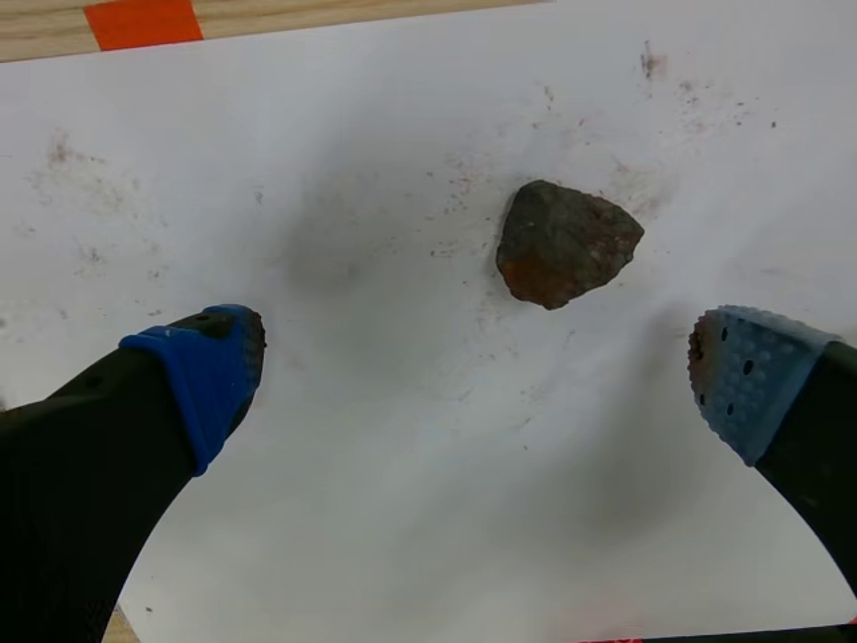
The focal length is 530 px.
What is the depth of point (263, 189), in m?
0.11
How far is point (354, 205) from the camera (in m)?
0.12
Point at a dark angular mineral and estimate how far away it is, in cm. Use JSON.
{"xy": [563, 244], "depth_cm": 10.3}
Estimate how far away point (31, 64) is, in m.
0.10
